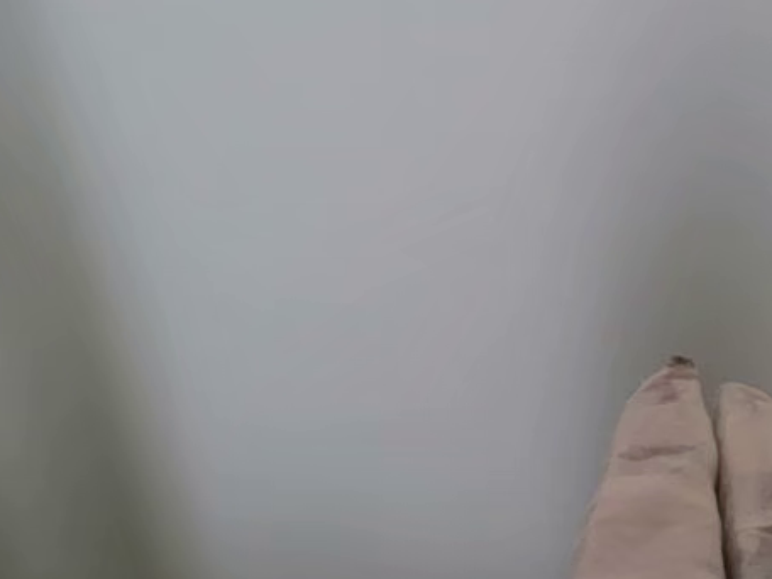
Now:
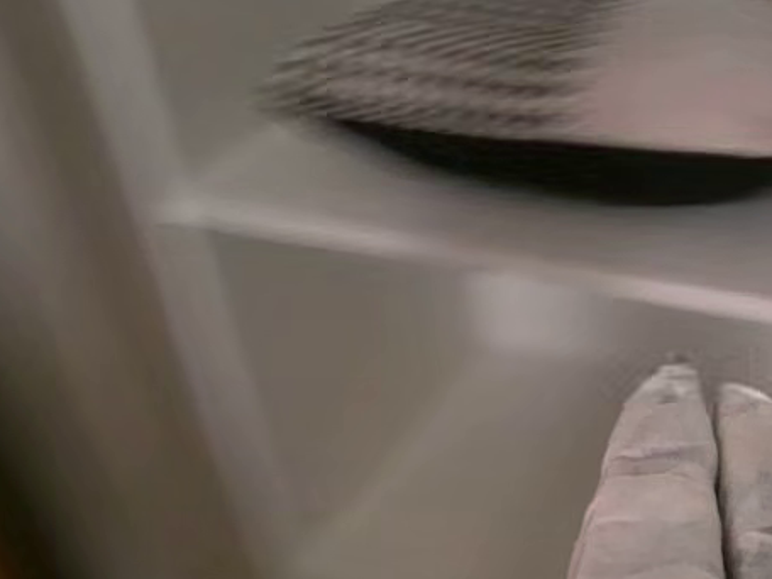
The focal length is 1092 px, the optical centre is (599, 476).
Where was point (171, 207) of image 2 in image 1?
out of view
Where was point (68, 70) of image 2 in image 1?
out of view
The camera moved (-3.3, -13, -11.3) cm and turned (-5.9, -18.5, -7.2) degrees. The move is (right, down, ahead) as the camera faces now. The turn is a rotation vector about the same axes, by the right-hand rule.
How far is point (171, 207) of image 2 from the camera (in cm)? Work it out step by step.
In image 1: out of view, so can't triangulate
Depth by eye ≈ 87.6 cm
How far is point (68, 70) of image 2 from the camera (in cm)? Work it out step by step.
In image 1: out of view, so can't triangulate
Depth by eye ≈ 77.7 cm
